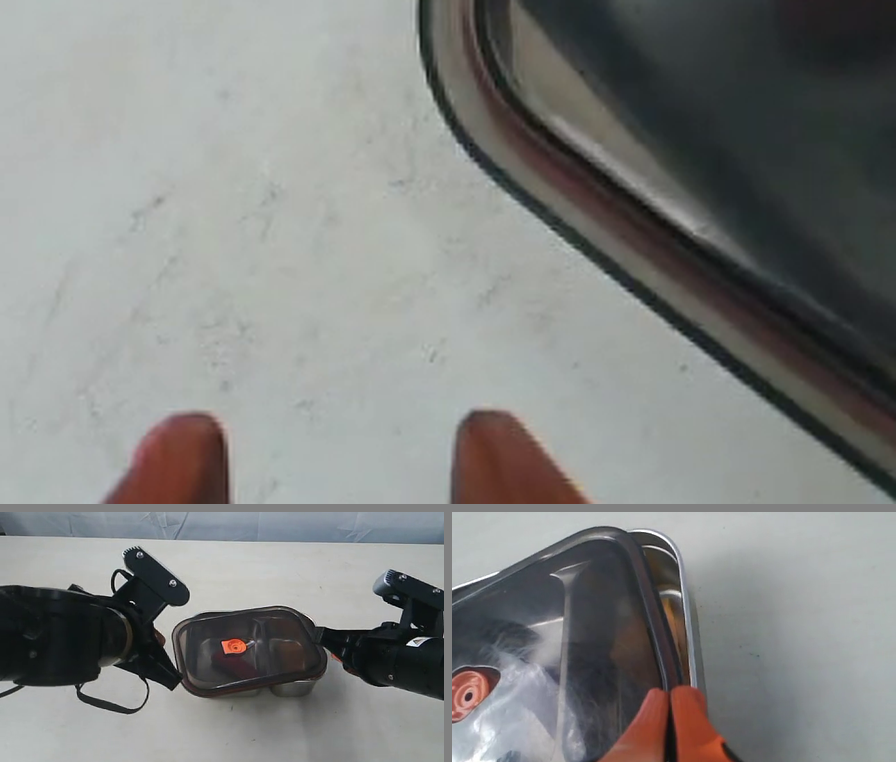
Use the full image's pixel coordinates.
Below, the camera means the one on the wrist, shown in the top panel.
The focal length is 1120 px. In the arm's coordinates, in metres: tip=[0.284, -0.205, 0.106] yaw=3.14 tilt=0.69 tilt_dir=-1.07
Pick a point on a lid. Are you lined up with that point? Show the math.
Lid: at (785, 49)
Going straight down, the gripper lands at: (549, 485)
Offset right in the picture: about 0.052 m
Offset up in the picture: about 0.086 m
Picture right, in the arm's axes = (cos(yaw), sin(yaw)) = (cos(3.14), sin(3.14)) = (-1.000, 0.002)
Picture up, in the arm's axes = (-sin(yaw), cos(yaw)) = (-0.002, -1.000)
Move = offset right * picture right + offset up * picture up = 0.052 * (-1.000, 0.002) + 0.086 * (-0.002, -1.000) = (-0.052, -0.086) m
Target = tip + move = (0.284, -0.205) + (-0.052, -0.086) = (0.232, -0.291) m
Length of the move = sqrt((-0.052)^2 + (-0.086)^2) = 0.100 m
Lined up (within 0.02 m)? 0.100 >= 0.02, so no
